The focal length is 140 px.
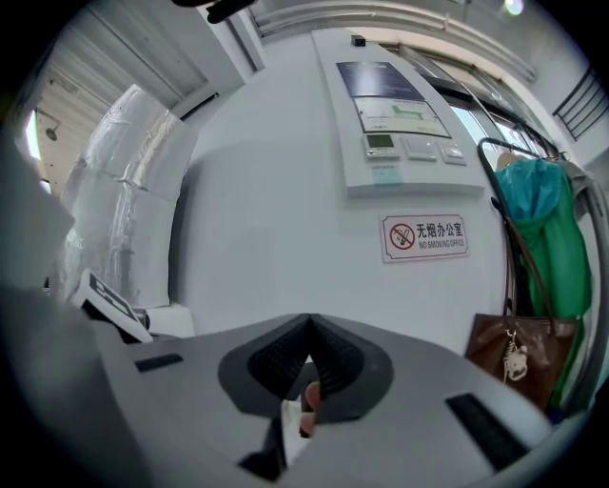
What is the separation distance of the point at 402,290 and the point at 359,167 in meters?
0.309

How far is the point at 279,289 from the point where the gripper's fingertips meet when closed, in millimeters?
259

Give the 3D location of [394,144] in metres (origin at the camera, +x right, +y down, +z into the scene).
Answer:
(0.223, -0.256, 0.298)

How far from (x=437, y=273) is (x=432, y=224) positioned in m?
0.122

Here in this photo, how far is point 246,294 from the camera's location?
1.191 ft

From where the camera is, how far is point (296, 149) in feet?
1.375

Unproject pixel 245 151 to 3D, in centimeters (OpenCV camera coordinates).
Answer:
(-24.2, -34.9, 46.7)

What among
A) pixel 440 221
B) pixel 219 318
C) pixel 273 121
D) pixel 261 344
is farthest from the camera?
pixel 273 121

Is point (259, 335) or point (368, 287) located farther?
point (368, 287)

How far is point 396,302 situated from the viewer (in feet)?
0.938

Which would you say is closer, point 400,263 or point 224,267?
point 400,263

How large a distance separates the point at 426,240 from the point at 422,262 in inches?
2.22

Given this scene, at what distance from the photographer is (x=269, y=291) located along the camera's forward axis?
0.352 metres

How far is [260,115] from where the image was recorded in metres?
0.501

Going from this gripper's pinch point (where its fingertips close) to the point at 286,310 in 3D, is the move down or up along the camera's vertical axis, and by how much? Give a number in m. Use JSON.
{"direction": "down", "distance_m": 0.114}

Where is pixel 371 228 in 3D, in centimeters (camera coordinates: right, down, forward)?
(15.3, -3.5, 33.2)

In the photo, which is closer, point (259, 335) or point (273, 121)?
point (259, 335)

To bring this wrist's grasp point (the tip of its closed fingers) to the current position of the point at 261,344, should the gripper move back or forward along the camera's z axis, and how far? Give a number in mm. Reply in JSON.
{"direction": "back", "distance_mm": 45}

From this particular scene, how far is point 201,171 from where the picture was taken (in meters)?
0.506

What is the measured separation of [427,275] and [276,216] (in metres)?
0.415

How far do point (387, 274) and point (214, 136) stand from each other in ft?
3.039

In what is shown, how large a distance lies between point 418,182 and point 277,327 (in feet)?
1.293

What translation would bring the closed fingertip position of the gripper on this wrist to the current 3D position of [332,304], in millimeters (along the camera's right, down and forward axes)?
(63, 91, 210)

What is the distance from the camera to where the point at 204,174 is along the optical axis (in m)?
0.495

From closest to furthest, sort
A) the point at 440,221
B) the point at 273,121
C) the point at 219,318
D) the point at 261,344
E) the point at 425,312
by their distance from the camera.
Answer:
1. the point at 261,344
2. the point at 425,312
3. the point at 440,221
4. the point at 219,318
5. the point at 273,121

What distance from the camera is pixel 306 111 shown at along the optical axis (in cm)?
44.6

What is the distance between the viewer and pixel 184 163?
39.5 cm
